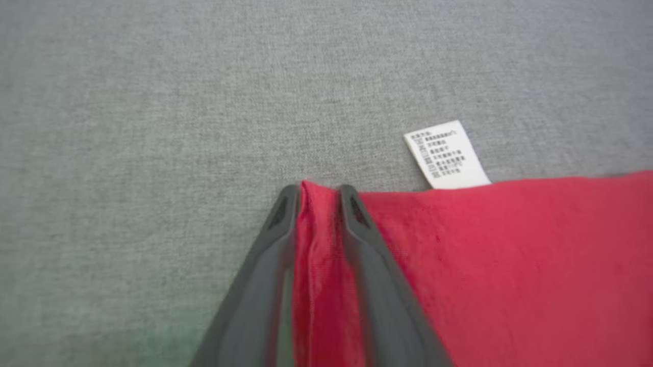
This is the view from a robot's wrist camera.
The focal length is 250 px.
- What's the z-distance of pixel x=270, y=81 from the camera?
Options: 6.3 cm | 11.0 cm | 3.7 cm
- 11.0 cm
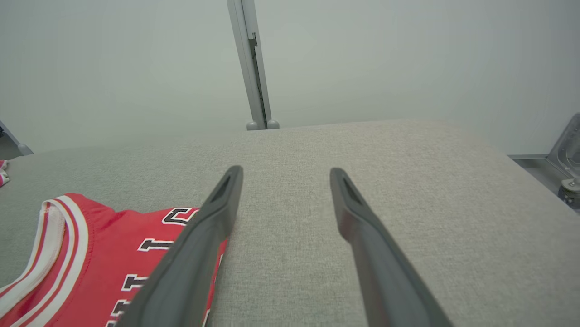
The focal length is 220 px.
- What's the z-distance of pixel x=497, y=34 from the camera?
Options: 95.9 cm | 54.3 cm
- 54.3 cm
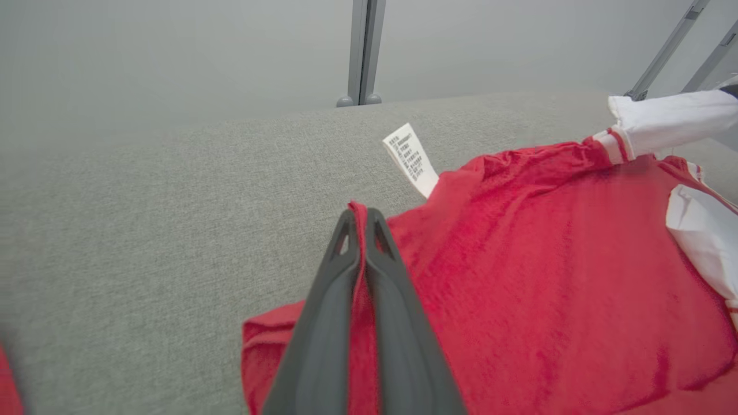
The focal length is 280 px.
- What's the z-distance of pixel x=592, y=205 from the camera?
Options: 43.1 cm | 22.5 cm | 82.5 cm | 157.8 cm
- 22.5 cm
